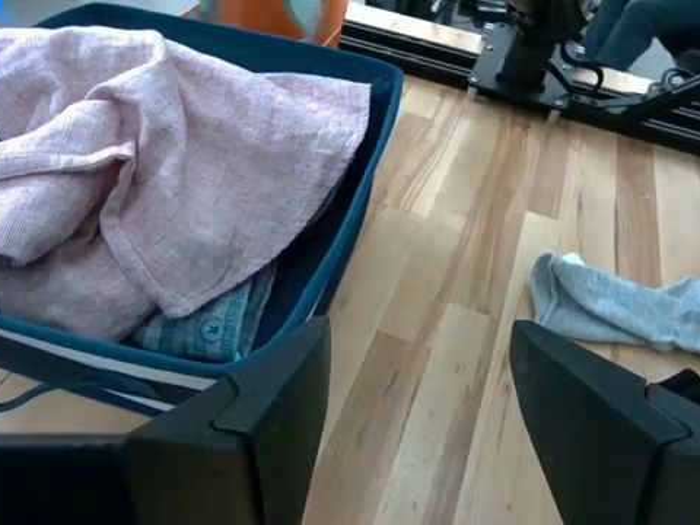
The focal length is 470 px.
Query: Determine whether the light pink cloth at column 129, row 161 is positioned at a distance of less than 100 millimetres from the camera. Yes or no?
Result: No
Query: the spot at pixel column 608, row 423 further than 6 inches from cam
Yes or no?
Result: No
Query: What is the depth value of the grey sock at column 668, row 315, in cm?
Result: 37.7 centimetres
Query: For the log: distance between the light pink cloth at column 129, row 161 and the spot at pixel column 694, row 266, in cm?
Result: 48.4 centimetres
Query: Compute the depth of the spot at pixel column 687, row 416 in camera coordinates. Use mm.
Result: 60 millimetres
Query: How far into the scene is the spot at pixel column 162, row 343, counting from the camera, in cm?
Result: 28.8 centimetres
